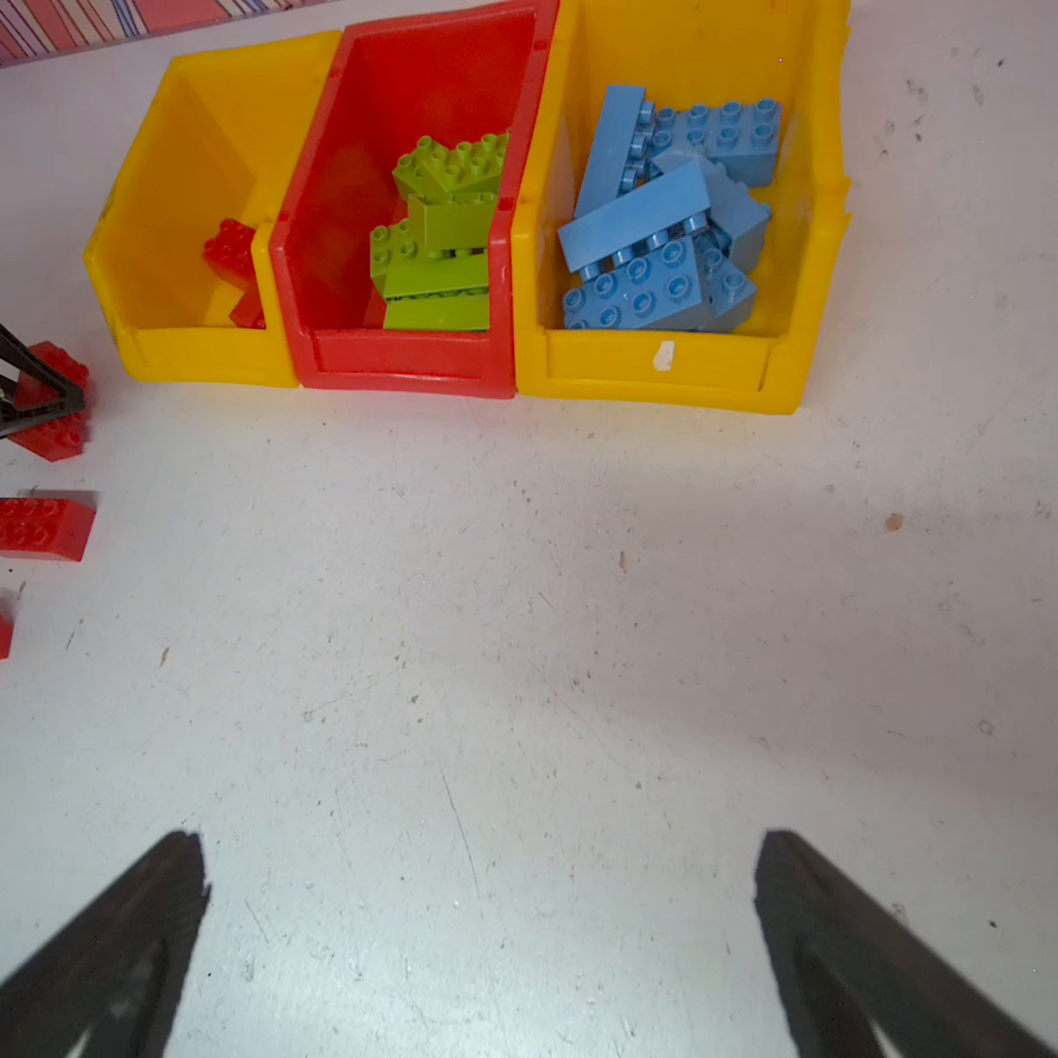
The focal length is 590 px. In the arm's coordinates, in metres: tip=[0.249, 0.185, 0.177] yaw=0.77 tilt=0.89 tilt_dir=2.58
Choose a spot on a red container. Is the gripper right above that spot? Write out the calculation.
Red container: pixel (432, 75)
Where the gripper would land: (585, 812)
Error right in the picture ≈ -0.048 m
Error up in the picture ≈ 0.351 m
Picture right, in the arm's axes = (cos(yaw), sin(yaw)) = (cos(0.77), sin(0.77)) = (0.718, 0.696)
Picture up, in the arm's axes = (-sin(yaw), cos(yaw)) = (-0.696, 0.718)
Move = error right × picture right + error up × picture up = -0.048 × (0.718, 0.696) + 0.351 × (-0.696, 0.718) = (-0.279, 0.219) m
Target = tip + move = (0.249, 0.185) + (-0.279, 0.219) = (-0.030, 0.404) m
Length of the move = √((-0.279)² + 0.219²) = 0.355 m
Lined up (within 0.02 m)? 0.355 ≥ 0.02, so no
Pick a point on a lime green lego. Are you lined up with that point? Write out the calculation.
Lime green lego: pixel (444, 310)
Where the gripper would land: (585, 812)
Error right in the picture ≈ -0.049 m
Error up in the picture ≈ 0.217 m
Picture right, in the arm's axes = (cos(yaw), sin(yaw)) = (cos(0.77), sin(0.77)) = (0.718, 0.696)
Picture up, in the arm's axes = (-sin(yaw), cos(yaw)) = (-0.696, 0.718)
Move = error right × picture right + error up × picture up = -0.049 × (0.718, 0.696) + 0.217 × (-0.696, 0.718) = (-0.186, 0.122) m
Target = tip + move = (0.249, 0.185) + (-0.186, 0.122) = (0.063, 0.307) m
Length of the move = √((-0.186)² + 0.122²) = 0.222 m
Lined up (within 0.02 m)? 0.222 ≥ 0.02, so no
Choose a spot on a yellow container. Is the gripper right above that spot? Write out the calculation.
Yellow container: pixel (714, 53)
Where the gripper would land: (585, 812)
Error right in the picture ≈ 0.095 m
Error up in the picture ≈ 0.315 m
Picture right, in the arm's axes = (cos(yaw), sin(yaw)) = (cos(0.77), sin(0.77)) = (0.718, 0.696)
Picture up, in the arm's axes = (-sin(yaw), cos(yaw)) = (-0.696, 0.718)
Move = error right × picture right + error up × picture up = 0.095 × (0.718, 0.696) + 0.315 × (-0.696, 0.718) = (-0.151, 0.292) m
Target = tip + move = (0.249, 0.185) + (-0.151, 0.292) = (0.098, 0.477) m
Length of the move = √((-0.151)² + 0.292²) = 0.329 m
Lined up (within 0.02 m)? 0.329 ≥ 0.02, so no
